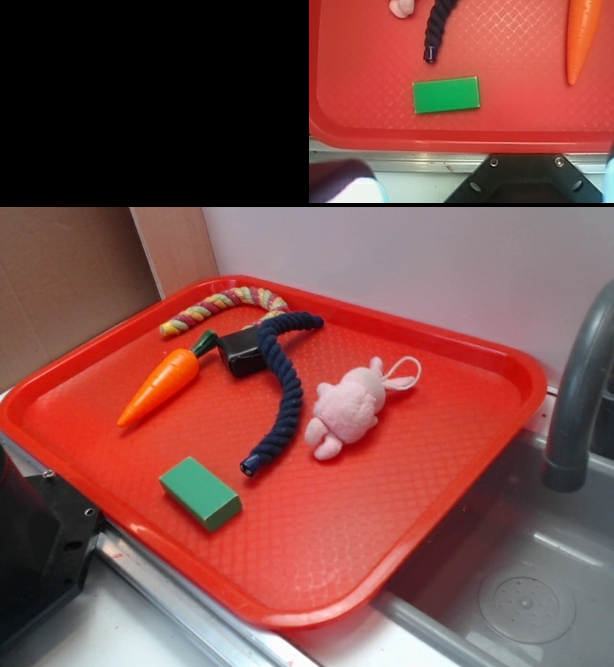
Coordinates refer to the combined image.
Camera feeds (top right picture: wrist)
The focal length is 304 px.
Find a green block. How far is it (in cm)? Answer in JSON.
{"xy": [446, 95], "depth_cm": 27.3}
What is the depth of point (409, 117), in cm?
28.0
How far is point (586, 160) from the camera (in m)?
0.275
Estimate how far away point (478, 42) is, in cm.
28.5
